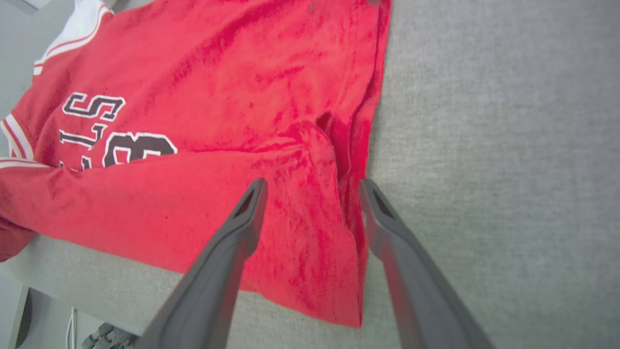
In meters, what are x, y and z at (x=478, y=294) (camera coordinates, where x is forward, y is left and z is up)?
(0.109, -0.081, -0.059)

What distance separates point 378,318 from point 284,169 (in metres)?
0.094

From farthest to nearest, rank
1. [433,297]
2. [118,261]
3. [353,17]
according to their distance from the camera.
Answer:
[118,261]
[353,17]
[433,297]

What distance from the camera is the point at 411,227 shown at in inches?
4.76

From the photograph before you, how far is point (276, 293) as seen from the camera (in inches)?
5.41

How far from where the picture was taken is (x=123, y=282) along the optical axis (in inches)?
7.19

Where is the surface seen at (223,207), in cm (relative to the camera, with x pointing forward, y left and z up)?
(15.2, 5.5, -2.4)

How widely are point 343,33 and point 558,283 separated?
0.173 metres

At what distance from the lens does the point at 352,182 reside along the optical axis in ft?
0.427

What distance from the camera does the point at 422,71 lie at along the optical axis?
131 millimetres

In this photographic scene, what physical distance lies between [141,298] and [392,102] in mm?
228

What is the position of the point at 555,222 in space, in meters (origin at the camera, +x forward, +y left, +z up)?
(0.103, -0.114, -0.024)

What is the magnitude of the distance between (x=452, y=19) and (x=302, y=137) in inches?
4.32

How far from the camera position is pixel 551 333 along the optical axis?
0.098 m

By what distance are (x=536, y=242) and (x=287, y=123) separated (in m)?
0.141

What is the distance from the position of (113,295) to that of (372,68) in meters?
0.262

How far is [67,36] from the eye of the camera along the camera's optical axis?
0.938ft

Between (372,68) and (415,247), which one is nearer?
(415,247)

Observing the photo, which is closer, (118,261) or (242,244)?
(242,244)

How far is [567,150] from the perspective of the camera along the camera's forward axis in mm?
105

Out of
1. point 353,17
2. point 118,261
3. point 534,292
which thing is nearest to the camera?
point 534,292

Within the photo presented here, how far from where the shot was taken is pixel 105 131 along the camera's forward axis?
0.664ft

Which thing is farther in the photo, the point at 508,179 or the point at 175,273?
the point at 175,273
